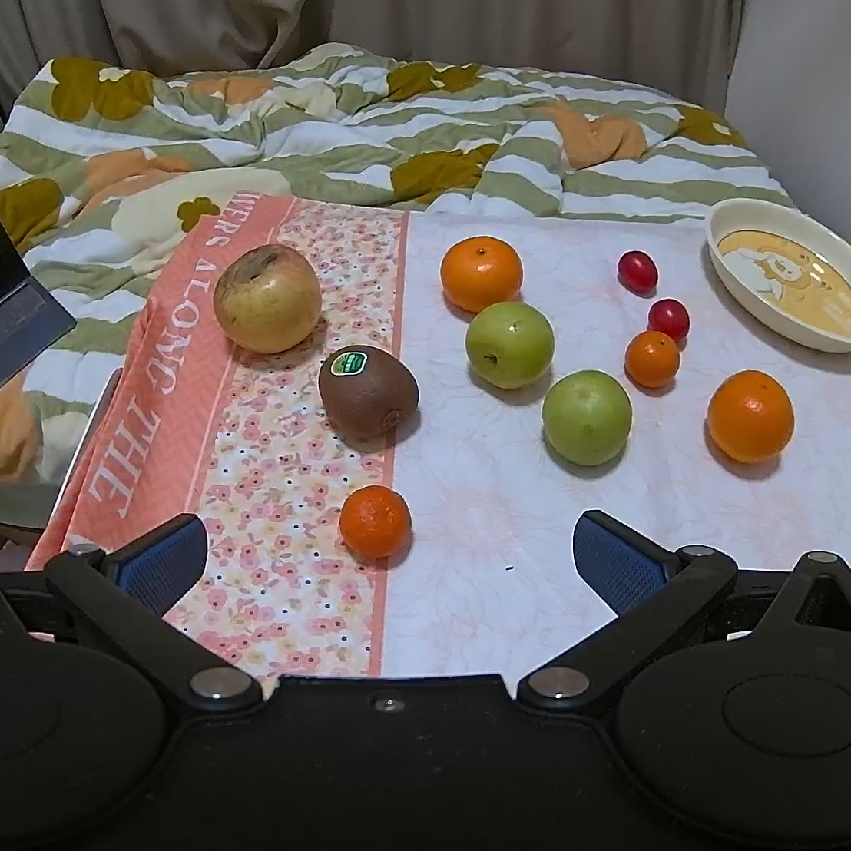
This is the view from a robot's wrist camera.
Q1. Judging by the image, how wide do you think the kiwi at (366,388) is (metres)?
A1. It's about 0.052 metres across.

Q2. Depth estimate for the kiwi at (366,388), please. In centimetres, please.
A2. Estimated at 31.9 centimetres.

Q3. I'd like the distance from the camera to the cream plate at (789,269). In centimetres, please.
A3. The camera is 44.0 centimetres from the cream plate at (789,269).

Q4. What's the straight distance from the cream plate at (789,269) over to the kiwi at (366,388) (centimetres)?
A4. Approximately 42.3 centimetres.

